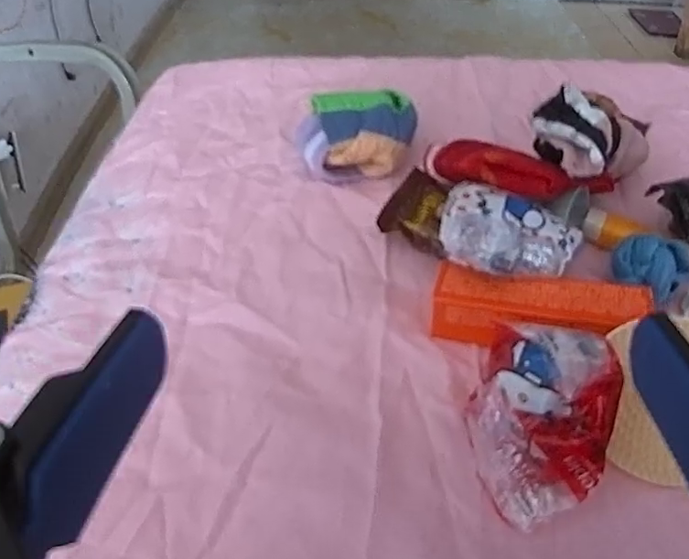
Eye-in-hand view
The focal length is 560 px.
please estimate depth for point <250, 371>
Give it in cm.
22.9 centimeters
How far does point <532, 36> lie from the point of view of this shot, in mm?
1939 millimeters
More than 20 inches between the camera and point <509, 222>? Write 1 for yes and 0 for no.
0
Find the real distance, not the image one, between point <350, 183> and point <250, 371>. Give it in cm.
12.3 centimeters
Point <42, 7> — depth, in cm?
124.4 centimeters
